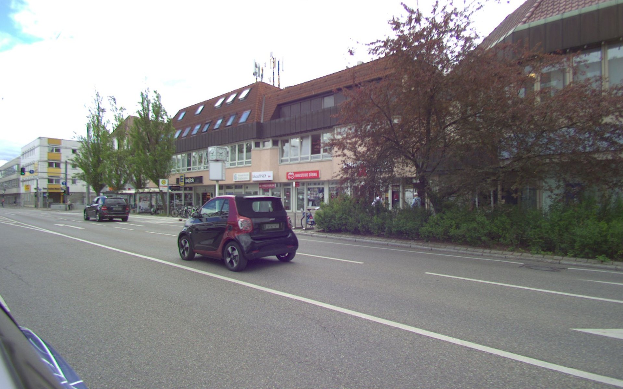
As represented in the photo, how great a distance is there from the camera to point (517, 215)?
424 inches

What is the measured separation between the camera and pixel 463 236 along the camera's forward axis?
1005cm

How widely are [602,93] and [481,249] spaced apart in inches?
187

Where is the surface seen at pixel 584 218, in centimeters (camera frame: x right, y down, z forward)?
(692, 61, 807)

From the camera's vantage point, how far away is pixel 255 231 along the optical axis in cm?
577

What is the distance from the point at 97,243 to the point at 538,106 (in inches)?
542

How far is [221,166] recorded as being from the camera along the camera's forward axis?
77.8ft

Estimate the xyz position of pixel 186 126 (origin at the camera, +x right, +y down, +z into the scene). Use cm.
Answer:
(-1514, -815, 4075)

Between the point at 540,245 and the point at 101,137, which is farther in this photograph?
the point at 101,137

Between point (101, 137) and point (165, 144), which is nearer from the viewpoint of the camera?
point (165, 144)

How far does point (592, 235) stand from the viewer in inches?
301

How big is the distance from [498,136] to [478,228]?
8.93 feet

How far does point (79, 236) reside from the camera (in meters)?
13.3

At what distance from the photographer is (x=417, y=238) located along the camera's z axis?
11476 millimetres

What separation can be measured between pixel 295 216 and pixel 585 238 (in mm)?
7183

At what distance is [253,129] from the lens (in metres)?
30.0

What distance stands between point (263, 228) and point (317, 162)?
2126cm

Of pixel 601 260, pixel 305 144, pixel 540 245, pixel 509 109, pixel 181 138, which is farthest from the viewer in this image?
pixel 181 138

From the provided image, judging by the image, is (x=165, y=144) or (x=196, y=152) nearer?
(x=165, y=144)

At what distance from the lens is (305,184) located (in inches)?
1208

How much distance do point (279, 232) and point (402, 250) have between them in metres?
5.44

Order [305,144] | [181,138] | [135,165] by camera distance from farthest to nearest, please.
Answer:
[181,138] → [135,165] → [305,144]

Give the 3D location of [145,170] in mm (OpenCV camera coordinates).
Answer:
(-15672, -2145, 31525)
